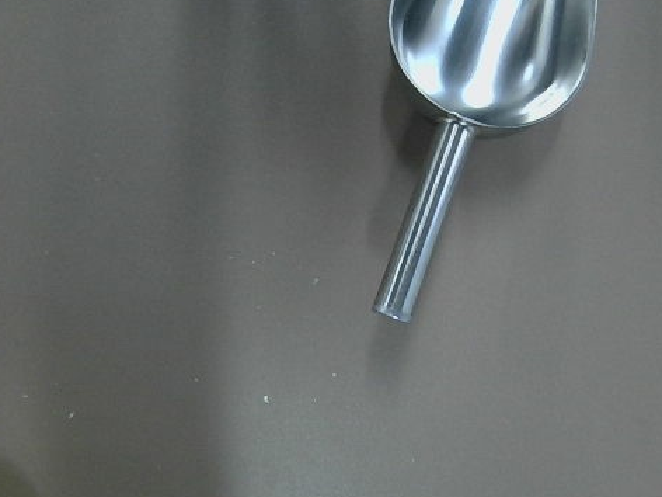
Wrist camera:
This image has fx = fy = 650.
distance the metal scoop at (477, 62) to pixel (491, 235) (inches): 3.5
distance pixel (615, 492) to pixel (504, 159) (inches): 7.4
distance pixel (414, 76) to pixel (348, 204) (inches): 2.9
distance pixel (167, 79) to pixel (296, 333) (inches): 5.7
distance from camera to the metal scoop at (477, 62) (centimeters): 31.4
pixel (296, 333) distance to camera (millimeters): 337
